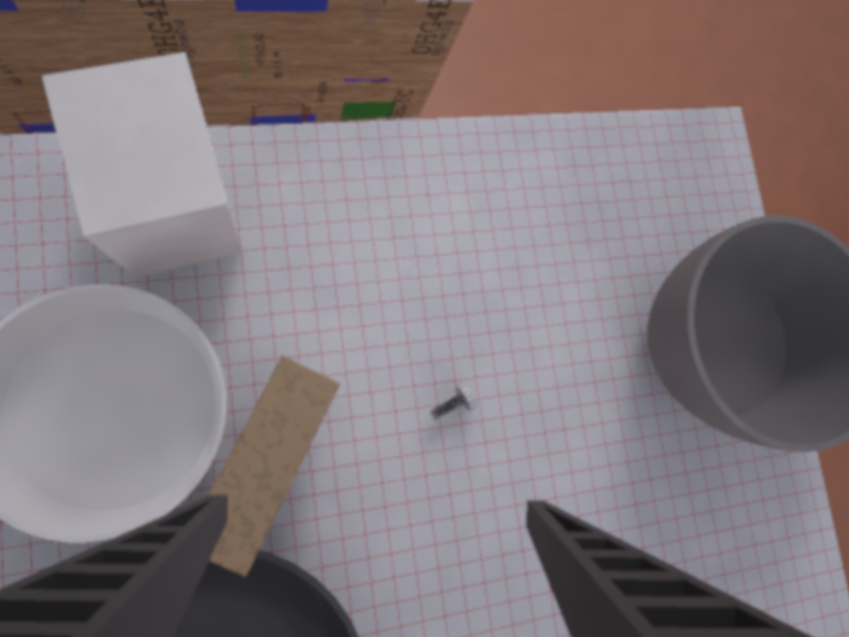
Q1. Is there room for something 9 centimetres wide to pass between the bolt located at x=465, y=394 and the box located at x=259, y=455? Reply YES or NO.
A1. NO

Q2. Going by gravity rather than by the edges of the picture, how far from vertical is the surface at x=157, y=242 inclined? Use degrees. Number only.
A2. 0

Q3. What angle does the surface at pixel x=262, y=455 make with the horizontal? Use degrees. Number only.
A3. 0

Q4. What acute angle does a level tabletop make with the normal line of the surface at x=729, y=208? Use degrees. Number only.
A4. 90

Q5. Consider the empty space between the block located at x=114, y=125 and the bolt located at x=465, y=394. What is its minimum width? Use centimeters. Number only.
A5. 12

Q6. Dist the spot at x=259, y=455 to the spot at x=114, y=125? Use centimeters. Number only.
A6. 13

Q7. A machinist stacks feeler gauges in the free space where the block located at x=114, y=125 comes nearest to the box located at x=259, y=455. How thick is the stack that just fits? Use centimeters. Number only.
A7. 6

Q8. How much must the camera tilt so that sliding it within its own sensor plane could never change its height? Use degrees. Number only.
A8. 15

